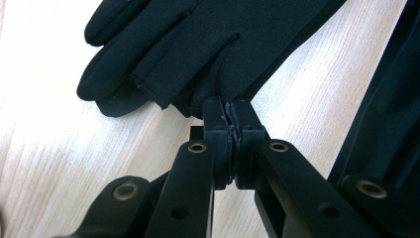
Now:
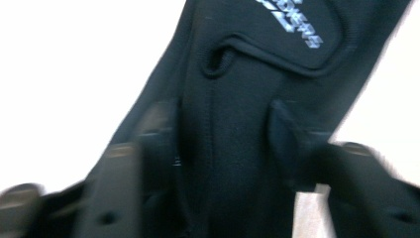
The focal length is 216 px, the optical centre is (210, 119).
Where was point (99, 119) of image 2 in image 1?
out of view
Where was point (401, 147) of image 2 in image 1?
[353, 38]
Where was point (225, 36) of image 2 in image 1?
out of view
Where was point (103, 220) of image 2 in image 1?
on the gripper
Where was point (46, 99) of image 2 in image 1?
out of view
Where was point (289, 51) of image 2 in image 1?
out of view
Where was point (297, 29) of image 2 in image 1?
out of view
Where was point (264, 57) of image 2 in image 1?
out of view
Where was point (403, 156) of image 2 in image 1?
[353, 44]
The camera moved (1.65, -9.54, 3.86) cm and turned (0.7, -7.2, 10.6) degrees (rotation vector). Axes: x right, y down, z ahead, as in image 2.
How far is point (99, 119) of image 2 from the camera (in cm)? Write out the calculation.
Same point in image 1: out of view, so can't triangulate
Depth by eye ≈ 11.6 cm
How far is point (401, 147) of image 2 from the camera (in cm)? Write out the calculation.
Same point in image 1: (353, 38)
Lens distortion: small
Corrected for the turn = (353, 38) rotated by (-0.7, 7.2, -10.6) degrees = (375, 4)
Parallax in y = 4 - 147 = -143 px
Pixels from centre = 4 - 119 = -115 px
Depth = (focal length × move down - pixels from centre × move ahead) / parallax = (216 × (-9.54) - (-115) × 3.86) / (-143) = (-2060.64 - (-443.9)) / (-143) = -1616.74 / (-143) = 11.3 cm
